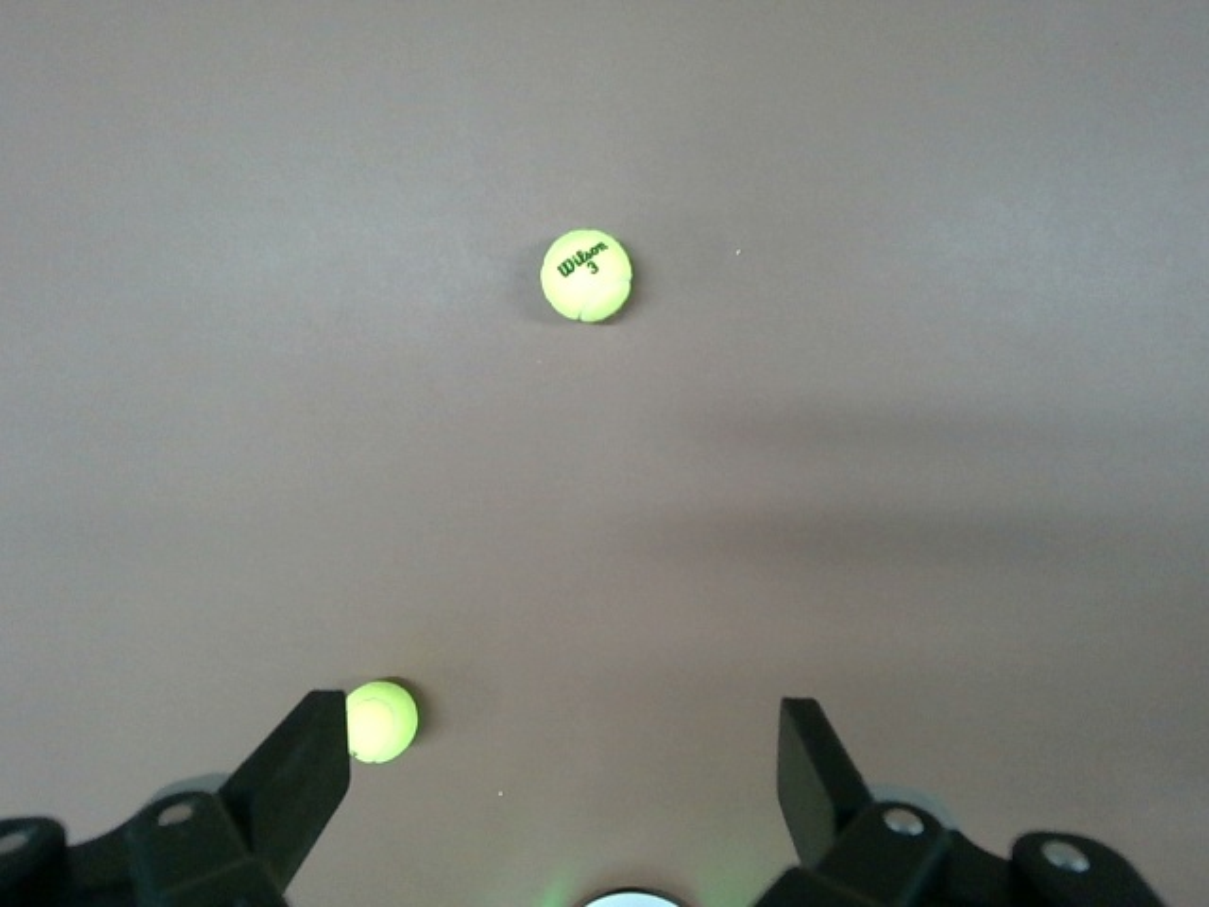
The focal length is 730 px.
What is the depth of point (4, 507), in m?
0.637
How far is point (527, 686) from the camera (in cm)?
66.0
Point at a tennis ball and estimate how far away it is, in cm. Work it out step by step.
Pixel: (586, 269)
Edge pixels: (578, 320), (593, 231)
Size in the image = √((593 - 578)² + (320 - 231)²) = 90 px
Real size ≈ 6.6 cm
Depth = focal length × real size / size in the image = 730 × 6.6 / 90 = 53.5 cm
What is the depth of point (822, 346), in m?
0.600
